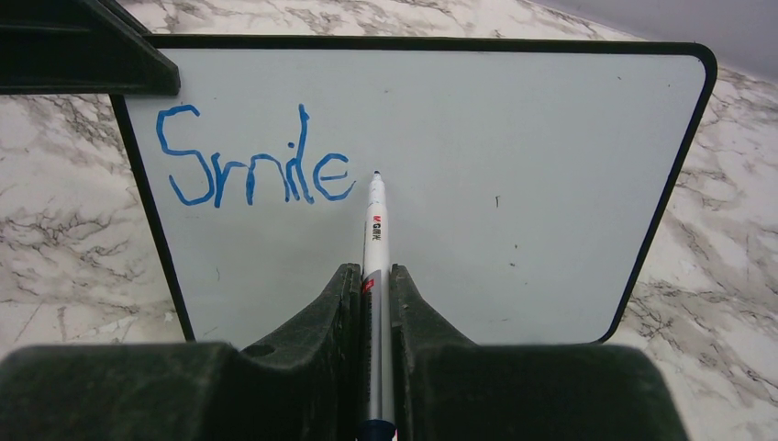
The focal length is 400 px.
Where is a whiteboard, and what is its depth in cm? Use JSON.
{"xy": [522, 137], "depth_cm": 21.0}
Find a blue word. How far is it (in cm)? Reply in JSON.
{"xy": [217, 178], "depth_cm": 20.2}
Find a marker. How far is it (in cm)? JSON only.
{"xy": [376, 328], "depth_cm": 8.7}
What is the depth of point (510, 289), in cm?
26.1
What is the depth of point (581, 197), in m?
0.232
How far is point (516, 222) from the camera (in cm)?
23.5
